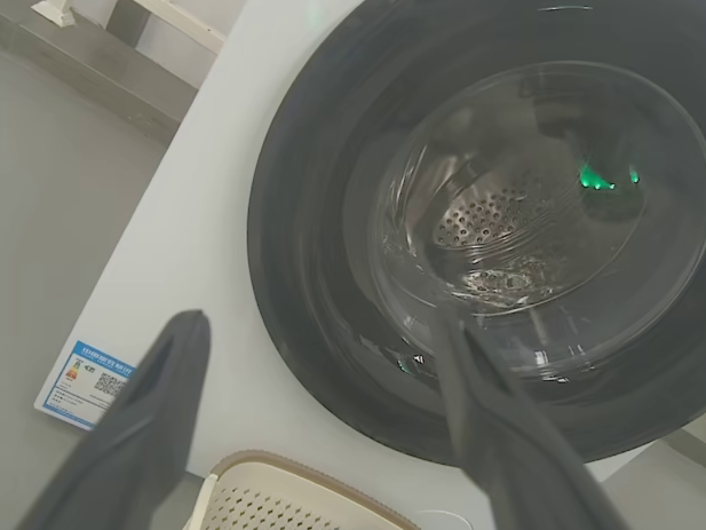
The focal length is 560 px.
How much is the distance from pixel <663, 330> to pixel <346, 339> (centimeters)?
Best guess: 28.1 centimeters.
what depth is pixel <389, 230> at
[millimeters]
Its depth is about 492 millimeters.
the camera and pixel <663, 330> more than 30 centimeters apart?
Yep
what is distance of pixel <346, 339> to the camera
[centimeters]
About 49.7 centimeters from the camera.
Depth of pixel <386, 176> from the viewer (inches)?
17.8 inches from the camera.
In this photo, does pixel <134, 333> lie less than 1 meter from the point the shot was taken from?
Yep
